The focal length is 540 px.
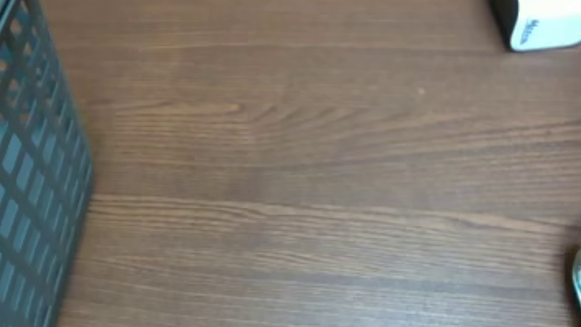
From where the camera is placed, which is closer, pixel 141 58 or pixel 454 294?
pixel 454 294

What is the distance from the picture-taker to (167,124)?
0.582 meters

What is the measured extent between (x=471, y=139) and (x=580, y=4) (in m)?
0.182

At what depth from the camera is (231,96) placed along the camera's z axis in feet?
1.976

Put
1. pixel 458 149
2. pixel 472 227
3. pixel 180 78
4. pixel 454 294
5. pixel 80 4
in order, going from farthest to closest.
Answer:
pixel 80 4, pixel 180 78, pixel 458 149, pixel 472 227, pixel 454 294

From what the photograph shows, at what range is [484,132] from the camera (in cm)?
57.7

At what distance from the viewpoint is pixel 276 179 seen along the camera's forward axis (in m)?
0.546

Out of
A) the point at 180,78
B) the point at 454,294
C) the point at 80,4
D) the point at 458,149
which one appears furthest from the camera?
the point at 80,4

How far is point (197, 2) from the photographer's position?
0.683 m

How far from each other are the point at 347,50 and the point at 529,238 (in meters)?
0.284

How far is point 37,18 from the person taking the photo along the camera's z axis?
0.364 m

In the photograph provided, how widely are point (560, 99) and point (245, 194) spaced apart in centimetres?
35.2

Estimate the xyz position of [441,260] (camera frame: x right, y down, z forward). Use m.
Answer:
(0.139, 0.090, 0.501)

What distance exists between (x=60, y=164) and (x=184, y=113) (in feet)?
0.625

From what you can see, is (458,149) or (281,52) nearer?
(458,149)

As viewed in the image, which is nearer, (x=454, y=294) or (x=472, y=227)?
(x=454, y=294)

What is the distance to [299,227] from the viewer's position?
51.7 cm

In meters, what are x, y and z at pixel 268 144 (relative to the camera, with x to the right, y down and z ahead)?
(-0.025, -0.019, 0.568)

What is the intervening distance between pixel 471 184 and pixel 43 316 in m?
0.413

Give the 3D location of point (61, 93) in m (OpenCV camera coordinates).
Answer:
(-0.181, -0.055, 0.415)

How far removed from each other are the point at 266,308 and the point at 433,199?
0.642 ft

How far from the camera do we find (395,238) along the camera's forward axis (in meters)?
0.512

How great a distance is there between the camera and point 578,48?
0.637 meters
